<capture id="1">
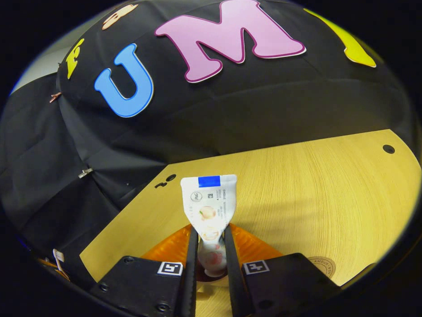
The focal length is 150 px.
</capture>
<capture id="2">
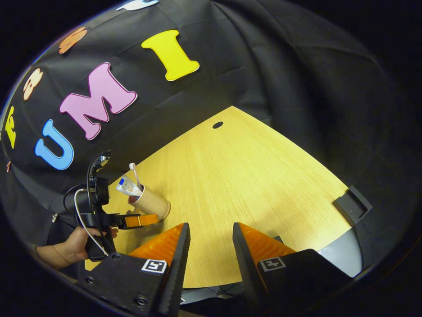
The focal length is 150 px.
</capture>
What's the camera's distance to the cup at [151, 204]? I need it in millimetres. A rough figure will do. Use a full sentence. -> The estimated depth of the cup at [151, 204] from the camera is 340 mm.
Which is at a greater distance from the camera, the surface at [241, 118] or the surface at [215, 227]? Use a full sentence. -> Between the surface at [241, 118] and the surface at [215, 227], the more distant from the lens is the surface at [241, 118].
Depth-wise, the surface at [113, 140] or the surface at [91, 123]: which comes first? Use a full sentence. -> Between the surface at [113, 140] and the surface at [91, 123], the one closer to the camera is the surface at [91, 123].
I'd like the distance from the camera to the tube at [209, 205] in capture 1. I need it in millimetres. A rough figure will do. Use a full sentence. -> Along the camera's viewing axis, the tube at [209, 205] in capture 1 is 115 mm out.
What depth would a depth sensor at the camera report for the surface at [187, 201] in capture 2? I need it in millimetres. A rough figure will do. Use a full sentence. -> The surface at [187, 201] in capture 2 is at a depth of 375 mm.
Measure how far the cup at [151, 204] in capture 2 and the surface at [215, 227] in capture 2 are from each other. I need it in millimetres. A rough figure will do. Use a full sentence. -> The cup at [151, 204] in capture 2 and the surface at [215, 227] in capture 2 sit about 184 mm from each other.
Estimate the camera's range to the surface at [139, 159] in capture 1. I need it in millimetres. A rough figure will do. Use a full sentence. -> The camera is separated from the surface at [139, 159] in capture 1 by 696 mm.
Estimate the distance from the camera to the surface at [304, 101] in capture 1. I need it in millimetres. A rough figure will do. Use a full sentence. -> The surface at [304, 101] in capture 1 sits 329 mm from the camera.
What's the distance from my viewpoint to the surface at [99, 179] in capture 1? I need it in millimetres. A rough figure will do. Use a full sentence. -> Relative to the camera, the surface at [99, 179] in capture 1 sits at a depth of 723 mm.
